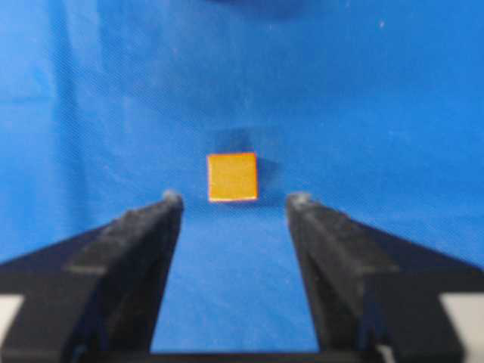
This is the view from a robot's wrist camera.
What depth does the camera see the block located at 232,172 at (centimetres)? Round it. 26 centimetres
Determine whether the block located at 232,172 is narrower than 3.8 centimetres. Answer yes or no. yes
